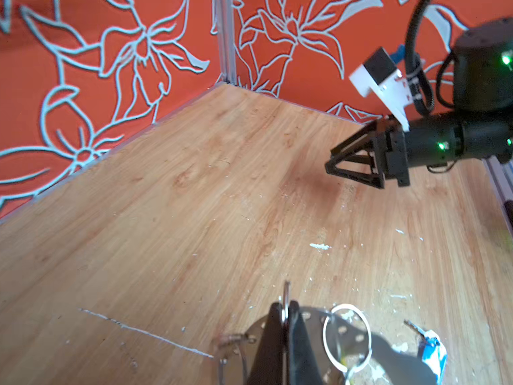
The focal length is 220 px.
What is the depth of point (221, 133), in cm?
50.3
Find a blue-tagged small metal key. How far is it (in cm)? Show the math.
Pixel: (433, 353)
Endpoints: (418, 356), (441, 343)
Size in pixels = sqrt((441 - 418)**2 + (356 - 343)**2) = 26 px
Actual size ~ 3.0 cm
Distance = focal length * actual size / size in pixels = 220 * 3.0 / 26 = 25.4 cm
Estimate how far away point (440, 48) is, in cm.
51.0
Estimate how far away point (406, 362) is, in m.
0.246
